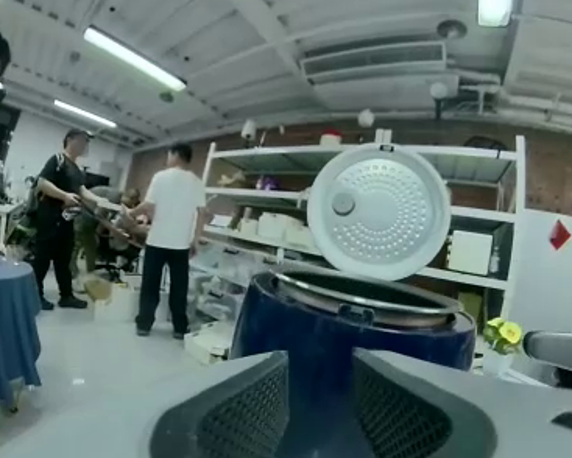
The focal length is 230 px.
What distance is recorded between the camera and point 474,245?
3.913 feet

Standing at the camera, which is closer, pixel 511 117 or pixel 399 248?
pixel 399 248

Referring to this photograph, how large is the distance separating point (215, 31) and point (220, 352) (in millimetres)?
2806

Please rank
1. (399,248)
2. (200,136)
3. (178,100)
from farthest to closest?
(200,136)
(178,100)
(399,248)

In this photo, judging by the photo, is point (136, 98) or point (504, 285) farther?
point (136, 98)

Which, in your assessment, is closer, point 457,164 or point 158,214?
point 457,164

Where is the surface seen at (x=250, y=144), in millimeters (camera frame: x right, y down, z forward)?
(-412, -953, 2587)

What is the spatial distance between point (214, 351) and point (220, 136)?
3177 mm

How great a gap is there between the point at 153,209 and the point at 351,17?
225.0 cm

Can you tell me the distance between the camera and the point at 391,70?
166.3cm

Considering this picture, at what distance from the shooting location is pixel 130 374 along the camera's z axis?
1331 millimetres

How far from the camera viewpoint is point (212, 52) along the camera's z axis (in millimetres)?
2233

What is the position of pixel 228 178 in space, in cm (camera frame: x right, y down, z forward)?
(-65.9, -57.5, 265.3)

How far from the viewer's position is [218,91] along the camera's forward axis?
3043 millimetres

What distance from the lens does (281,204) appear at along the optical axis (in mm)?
2428

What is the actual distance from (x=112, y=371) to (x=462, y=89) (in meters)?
3.426

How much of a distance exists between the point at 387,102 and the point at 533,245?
5.863 ft

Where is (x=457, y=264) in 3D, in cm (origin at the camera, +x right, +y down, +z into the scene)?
(106.8, 21.9, 124.1)

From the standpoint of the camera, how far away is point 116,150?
17.037 ft

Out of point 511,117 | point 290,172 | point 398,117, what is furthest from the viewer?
point 290,172

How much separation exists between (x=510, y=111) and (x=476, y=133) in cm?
40.5

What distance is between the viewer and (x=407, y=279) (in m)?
1.878

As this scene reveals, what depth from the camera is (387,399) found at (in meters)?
0.071
